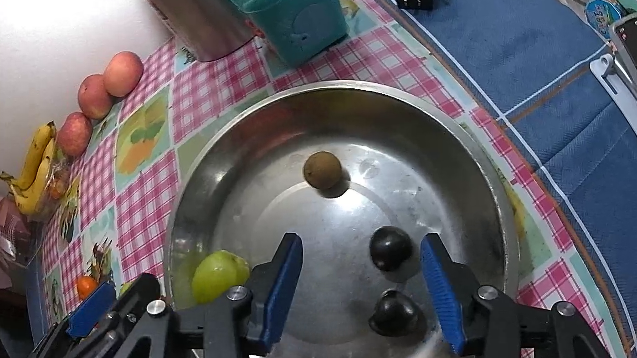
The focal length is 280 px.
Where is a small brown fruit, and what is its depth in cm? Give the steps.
Location: (322, 170)
Endpoints: (309, 157), (336, 184)
Size in pixels = sqrt((336 - 309)**2 + (184 - 157)**2) = 38 px
True size ~ 2.4 cm
Distance from the camera = focal length * true size / size in pixels = 280 * 2.4 / 38 = 17.7 cm
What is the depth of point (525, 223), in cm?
15.4
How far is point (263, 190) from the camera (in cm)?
20.1
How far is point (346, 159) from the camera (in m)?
0.196
